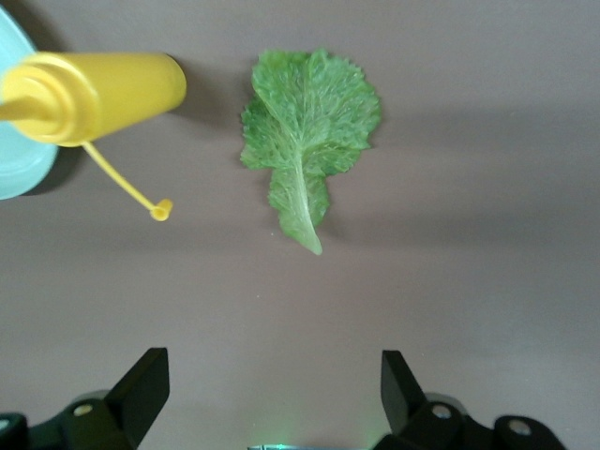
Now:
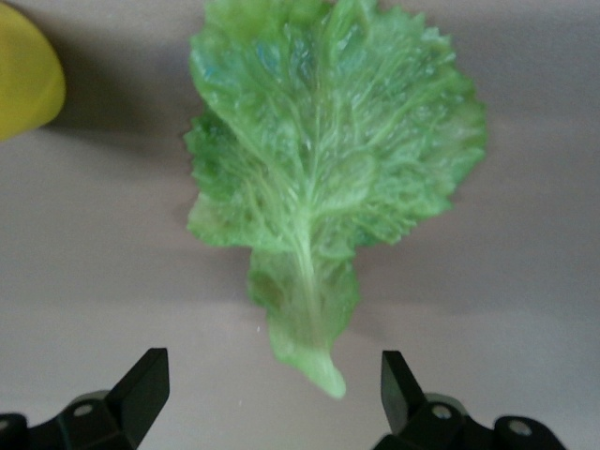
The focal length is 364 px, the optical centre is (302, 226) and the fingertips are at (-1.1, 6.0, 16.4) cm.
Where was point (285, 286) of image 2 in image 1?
[289, 189]
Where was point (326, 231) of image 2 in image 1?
[310, 161]
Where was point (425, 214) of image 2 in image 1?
[355, 147]
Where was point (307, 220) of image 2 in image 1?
[300, 151]
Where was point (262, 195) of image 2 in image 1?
[278, 143]
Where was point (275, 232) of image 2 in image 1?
[285, 158]
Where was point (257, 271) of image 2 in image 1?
[275, 182]
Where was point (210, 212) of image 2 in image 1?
[251, 153]
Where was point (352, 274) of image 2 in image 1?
[324, 188]
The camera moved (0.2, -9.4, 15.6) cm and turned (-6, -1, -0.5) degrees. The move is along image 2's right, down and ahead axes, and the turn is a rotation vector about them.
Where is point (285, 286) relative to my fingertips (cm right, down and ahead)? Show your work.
Same point in image 1: (289, 189)
Lens distortion: small
Without the rotation = (289, 189) rotated by (6, 1, 0.5) degrees = (296, 150)
Parallax in y = 150 - 286 = -136 px
Pixels from centre = 150 - 226 = -76 px
Depth = (focal length * move down - pixels from centre * move ahead) / parallax = (364 * (-9.4) - (-76) * 15.6) / (-136) = (-3421.6 - (-1185.6)) / (-136) = -2236 / (-136) = 16.4 cm
Right of the camera = (x - centre x) * depth / focal length = (285 - 302) * 16.4 / 364 = -0.8 cm
Down from the camera = (y - centre y) * depth / focal length = (286 - 226) * 16.4 / 364 = 2.7 cm
From the fingertips = (right, down, depth) - fingertips = (-0.8, 2.7, 16.4) - (-1.1, 6.0, 16.4) = (0.3, -3.3, 0.0) cm
Between the fingers? no
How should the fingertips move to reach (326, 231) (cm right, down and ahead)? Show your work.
Same point in image 1: (310, 161)
Lens distortion: small
Without the rotation = (310, 161) rotated by (6, 1, 0.5) degrees = (317, 121)
Parallax in y = 121 - 231 = -110 px
Pixels from centre = 121 - 226 = -105 px
Depth = (focal length * move down - pixels from centre * move ahead) / parallax = (364 * (-9.4) - (-105) * 15.6) / (-110) = (-3421.6 - (-1638)) / (-110) = -1783.6 / (-110) = 16.2 cm
Right of the camera = (x - centre x) * depth / focal length = (326 - 302) * 16.2 / 364 = 1.1 cm
Down from the camera = (y - centre y) * depth / focal length = (231 - 226) * 16.2 / 364 = 0.2 cm
From the fingertips = (right, down, depth) - fingertips = (1.1, 0.2, 16.2) - (-1.1, 6.0, 16.4) = (2.2, -5.8, -0.2) cm
Between the fingers? no
